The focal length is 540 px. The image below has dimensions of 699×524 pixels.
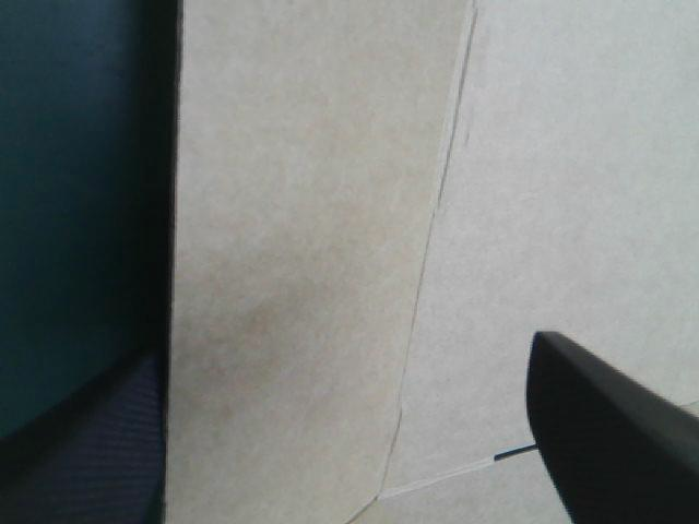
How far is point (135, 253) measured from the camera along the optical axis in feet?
0.47

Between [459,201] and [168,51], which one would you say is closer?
[168,51]

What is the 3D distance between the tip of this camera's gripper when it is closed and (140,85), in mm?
84

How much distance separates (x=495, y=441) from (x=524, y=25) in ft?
0.57

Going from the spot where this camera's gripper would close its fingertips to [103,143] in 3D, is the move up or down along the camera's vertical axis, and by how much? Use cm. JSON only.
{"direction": "up", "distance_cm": 5.3}

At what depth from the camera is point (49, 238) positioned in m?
0.13

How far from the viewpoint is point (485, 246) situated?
0.20m

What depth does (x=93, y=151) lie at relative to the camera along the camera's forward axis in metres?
0.13

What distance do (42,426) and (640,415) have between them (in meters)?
0.09

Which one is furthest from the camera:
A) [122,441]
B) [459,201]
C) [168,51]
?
[459,201]

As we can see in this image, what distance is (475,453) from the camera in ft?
0.79

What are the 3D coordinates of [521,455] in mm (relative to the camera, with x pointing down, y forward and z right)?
(104, 256, 83)

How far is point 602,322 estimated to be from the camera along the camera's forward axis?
248 mm

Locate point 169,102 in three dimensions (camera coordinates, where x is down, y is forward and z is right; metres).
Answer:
(-0.033, 0.133, -0.043)

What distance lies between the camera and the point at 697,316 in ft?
0.93

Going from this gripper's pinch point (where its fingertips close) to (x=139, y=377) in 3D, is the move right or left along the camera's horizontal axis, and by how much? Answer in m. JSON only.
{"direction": "left", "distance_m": 0.040}

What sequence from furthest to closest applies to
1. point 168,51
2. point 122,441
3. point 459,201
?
1. point 459,201
2. point 168,51
3. point 122,441

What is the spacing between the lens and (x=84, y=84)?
0.12 metres

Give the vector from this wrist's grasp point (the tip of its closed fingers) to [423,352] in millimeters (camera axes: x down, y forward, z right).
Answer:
(13, 84, 28)

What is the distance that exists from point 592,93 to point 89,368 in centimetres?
18.9

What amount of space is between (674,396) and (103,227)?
12.11 inches

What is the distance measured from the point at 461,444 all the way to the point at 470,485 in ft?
0.09

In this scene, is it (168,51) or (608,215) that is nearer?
(168,51)

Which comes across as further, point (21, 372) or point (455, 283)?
point (455, 283)

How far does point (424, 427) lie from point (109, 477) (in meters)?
0.15

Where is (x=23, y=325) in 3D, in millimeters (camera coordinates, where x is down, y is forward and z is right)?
(23, 137, -81)

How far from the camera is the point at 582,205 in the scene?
216 mm
